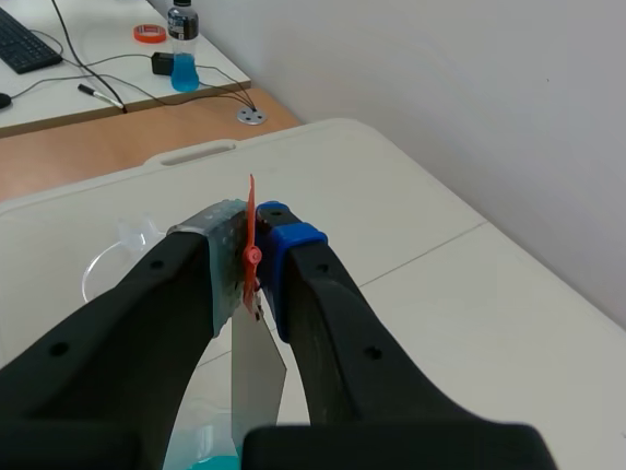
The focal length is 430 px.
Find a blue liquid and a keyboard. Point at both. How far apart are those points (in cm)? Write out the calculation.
Blue liquid: at (184, 77), depth ≈ 106.5 cm
Keyboard: at (14, 44), depth ≈ 110.2 cm
Gap across the image ≈ 46.6 cm
Depth gap = 110.2 − 106.5 = 3.7 cm
Straight-line distance = √(gap across the image² + depth gap²) = √(46.6² + 3.7²) = 46.7 cm
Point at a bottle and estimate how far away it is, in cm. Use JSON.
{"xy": [184, 25], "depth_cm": 95.9}
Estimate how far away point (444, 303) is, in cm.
44.1
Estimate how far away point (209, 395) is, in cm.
34.2
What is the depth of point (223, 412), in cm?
33.3
